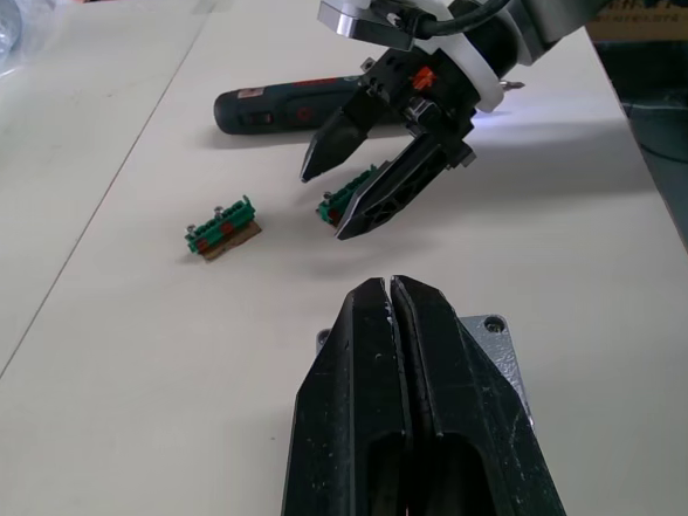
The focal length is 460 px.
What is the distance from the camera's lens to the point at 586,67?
0.36 metres

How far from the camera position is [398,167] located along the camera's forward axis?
252mm

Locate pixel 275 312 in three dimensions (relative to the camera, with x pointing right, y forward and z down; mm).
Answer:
(-40, 271, 32)

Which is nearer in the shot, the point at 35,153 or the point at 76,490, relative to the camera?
the point at 76,490

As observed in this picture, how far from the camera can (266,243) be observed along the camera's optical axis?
30.5cm

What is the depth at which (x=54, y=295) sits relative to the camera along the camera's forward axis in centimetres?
30.6

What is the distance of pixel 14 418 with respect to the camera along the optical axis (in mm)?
254

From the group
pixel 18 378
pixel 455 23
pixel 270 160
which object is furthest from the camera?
pixel 270 160

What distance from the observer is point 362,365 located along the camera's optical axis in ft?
0.22

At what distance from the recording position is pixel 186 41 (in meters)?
0.51

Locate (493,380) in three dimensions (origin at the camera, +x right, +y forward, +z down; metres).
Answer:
(0.021, 0.066, 0.018)

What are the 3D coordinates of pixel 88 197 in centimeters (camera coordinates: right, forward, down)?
(-20.5, 36.5, -4.9)

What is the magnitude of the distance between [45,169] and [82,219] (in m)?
0.09

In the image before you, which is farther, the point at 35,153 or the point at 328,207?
the point at 35,153

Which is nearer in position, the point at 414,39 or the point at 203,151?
the point at 414,39

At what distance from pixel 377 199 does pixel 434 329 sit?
0.623 ft

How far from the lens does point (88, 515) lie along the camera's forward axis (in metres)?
0.22

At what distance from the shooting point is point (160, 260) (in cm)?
31.1

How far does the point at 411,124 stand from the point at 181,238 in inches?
6.87

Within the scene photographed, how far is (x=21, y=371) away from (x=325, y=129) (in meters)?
0.24

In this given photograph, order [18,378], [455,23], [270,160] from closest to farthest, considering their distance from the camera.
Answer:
[455,23] < [18,378] < [270,160]

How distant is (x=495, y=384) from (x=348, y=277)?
0.21 metres

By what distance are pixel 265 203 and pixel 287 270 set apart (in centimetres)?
6.6
